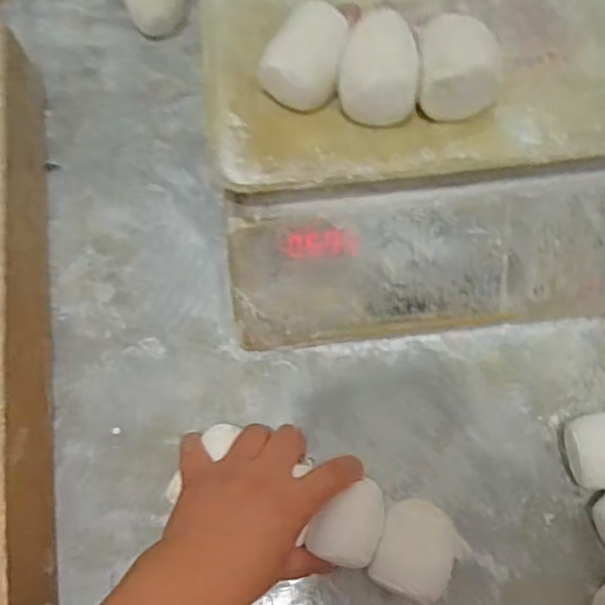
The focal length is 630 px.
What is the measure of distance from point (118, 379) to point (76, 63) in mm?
309

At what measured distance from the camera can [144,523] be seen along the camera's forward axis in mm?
430

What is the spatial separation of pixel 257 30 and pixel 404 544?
36.9cm

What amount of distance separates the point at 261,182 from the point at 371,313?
12.3cm

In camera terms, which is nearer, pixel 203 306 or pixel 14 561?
pixel 14 561

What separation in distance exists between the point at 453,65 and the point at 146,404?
306 millimetres

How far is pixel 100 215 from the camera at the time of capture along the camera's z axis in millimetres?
543

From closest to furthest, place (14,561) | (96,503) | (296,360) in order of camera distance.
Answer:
1. (14,561)
2. (96,503)
3. (296,360)

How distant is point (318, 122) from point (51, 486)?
31.7cm

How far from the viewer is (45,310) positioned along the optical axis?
0.508 metres

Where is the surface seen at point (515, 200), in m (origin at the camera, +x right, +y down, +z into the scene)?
(0.147, -0.067, 0.455)

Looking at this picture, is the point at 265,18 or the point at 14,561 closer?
the point at 14,561

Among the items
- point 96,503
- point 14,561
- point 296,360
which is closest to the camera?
point 14,561

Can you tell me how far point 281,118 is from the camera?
0.457 meters

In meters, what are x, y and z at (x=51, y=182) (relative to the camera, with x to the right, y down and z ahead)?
(-0.214, -0.097, 0.563)

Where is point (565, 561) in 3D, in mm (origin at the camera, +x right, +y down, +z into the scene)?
(181, 179, 409)

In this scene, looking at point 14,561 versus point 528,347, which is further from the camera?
point 528,347

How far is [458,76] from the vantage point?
1.355ft

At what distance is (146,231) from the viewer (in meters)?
0.535

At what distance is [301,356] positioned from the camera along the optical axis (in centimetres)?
48.5

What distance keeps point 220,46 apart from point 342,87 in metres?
0.105

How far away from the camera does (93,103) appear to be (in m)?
0.597

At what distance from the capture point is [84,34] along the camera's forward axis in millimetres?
632
